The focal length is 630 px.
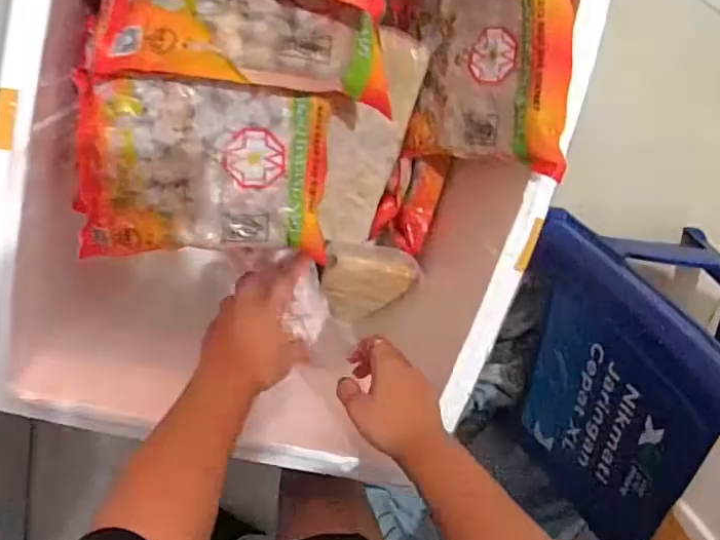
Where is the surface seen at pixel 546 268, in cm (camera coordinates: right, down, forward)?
(26.2, -1.0, 85.9)

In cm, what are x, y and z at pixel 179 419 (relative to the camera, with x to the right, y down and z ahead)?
(-12.3, 10.1, 41.1)

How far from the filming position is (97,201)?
50.5 cm

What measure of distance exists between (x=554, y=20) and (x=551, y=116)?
0.075m

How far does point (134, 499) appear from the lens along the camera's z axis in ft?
1.120

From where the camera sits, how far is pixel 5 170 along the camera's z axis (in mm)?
413

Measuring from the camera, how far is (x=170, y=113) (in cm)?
48.4

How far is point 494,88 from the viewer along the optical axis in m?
0.477

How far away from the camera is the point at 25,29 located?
0.382 m

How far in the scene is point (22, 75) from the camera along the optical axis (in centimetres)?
39.3

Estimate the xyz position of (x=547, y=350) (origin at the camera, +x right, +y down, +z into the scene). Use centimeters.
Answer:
(26.0, 9.9, 83.9)

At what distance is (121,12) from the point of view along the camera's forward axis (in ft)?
1.418

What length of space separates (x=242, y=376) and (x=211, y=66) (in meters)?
0.230

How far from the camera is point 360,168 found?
0.583 m
